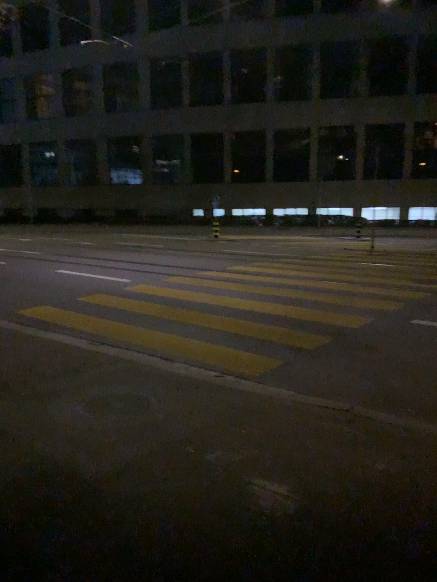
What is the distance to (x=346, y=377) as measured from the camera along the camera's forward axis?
4473 mm

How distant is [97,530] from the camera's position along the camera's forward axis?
2.31m

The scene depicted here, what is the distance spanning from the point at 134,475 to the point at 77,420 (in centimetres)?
95

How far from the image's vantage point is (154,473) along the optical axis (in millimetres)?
2818

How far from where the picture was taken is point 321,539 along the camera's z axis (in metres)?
2.20

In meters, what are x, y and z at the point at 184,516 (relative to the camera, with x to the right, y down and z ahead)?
(-0.16, 1.15, 2.40)

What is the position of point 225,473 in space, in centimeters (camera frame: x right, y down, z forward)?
(4, 109, 280)

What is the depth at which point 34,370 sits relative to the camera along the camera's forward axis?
15.4 feet

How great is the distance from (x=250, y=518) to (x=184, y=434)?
40.6 inches

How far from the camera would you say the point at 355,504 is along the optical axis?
245 centimetres

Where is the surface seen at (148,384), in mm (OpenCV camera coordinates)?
(-631, 905, 4406)

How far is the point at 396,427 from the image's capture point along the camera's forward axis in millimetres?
3320

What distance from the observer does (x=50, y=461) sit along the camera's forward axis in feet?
9.73

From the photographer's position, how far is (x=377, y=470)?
2764 mm

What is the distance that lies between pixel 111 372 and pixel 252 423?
179 cm

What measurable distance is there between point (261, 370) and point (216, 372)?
449 millimetres
